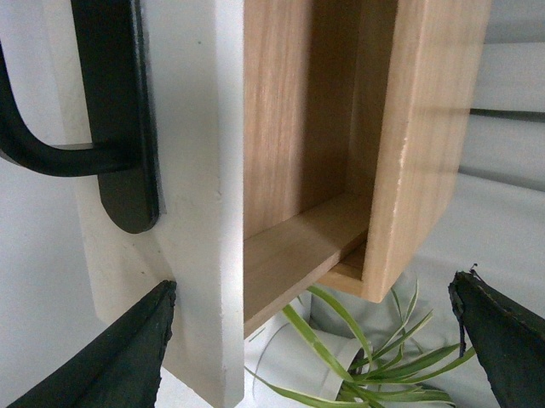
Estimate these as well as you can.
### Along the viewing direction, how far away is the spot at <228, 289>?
91 millimeters

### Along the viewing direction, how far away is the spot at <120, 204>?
99 millimeters

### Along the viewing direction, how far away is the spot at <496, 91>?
357 millimeters

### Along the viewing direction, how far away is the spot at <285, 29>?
194 millimeters

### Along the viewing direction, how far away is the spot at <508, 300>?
84 millimeters

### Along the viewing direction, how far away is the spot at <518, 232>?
392 millimeters

